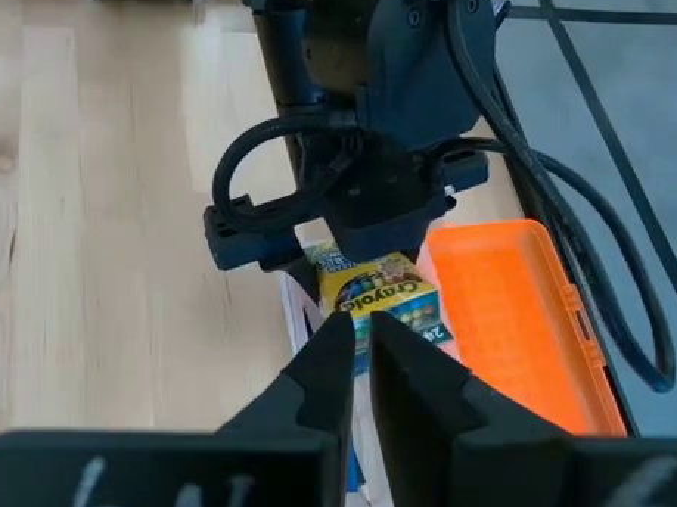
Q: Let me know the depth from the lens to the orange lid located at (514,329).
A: 0.464 m
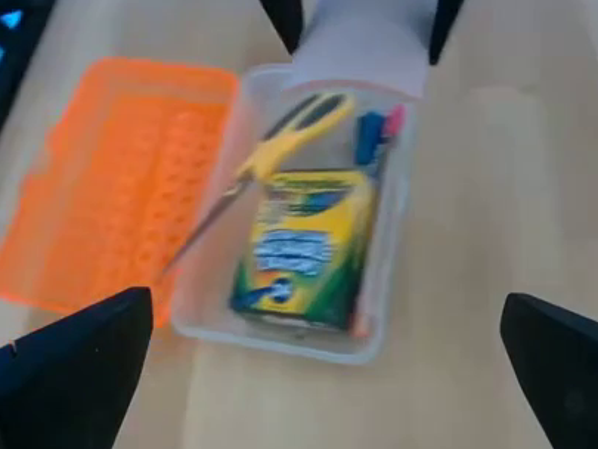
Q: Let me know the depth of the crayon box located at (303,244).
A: 0.294 m
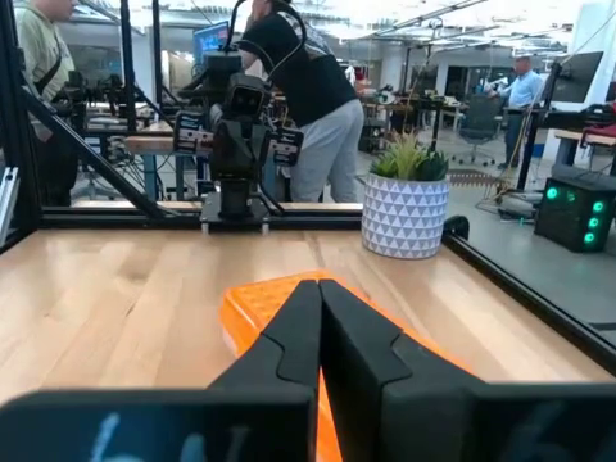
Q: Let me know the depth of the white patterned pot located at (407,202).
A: 0.621 m
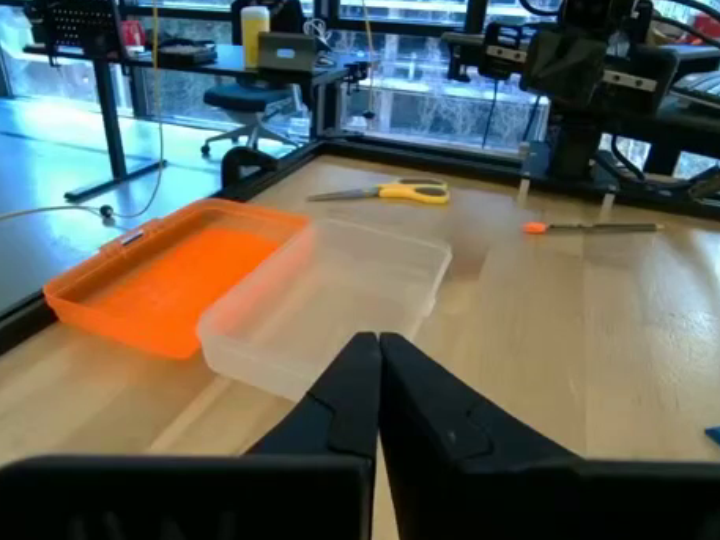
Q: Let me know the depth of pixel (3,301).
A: 1.840 m
